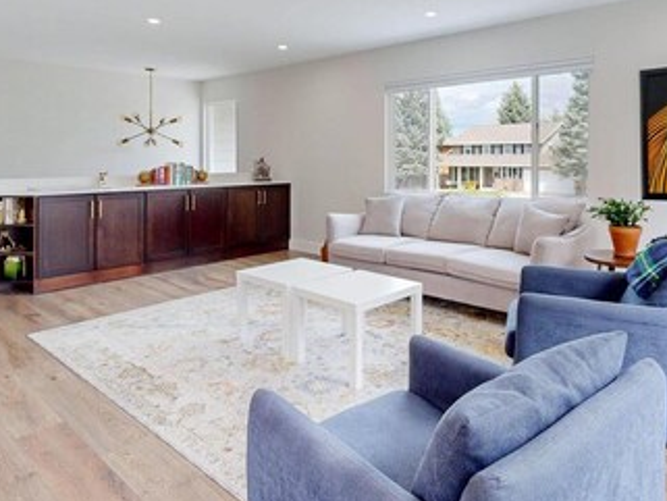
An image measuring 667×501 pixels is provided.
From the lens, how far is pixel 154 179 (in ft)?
21.5

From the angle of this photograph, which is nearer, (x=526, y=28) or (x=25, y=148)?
(x=526, y=28)

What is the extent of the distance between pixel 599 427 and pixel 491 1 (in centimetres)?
384

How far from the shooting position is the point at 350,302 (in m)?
2.94

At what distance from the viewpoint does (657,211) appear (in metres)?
3.74

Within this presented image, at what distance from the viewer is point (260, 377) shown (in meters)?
3.08

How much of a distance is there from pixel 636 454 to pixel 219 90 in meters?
8.05

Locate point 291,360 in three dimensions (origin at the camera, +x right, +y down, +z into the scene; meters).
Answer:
(-0.21, 0.64, 3.27)

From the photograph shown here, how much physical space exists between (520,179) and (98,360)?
11.8ft

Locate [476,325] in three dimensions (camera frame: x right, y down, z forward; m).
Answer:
(1.08, 0.54, 3.86)

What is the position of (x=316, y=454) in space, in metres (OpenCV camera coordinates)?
(-0.02, 0.42, 1.16)

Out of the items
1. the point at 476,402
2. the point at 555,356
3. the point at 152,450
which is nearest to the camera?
the point at 476,402

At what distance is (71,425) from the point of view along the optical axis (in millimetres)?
2654

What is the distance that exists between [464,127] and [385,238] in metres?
1.39

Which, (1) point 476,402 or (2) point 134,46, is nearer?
(1) point 476,402

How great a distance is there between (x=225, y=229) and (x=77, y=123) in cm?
271

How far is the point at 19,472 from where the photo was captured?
2.27 metres

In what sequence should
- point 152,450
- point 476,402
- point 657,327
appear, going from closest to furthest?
point 476,402
point 657,327
point 152,450

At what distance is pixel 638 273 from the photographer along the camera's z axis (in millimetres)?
2231

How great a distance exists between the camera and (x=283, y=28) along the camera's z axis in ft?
16.6

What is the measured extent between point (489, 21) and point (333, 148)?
2.52 m

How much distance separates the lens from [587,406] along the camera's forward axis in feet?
3.48

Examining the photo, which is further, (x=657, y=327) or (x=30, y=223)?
(x=30, y=223)
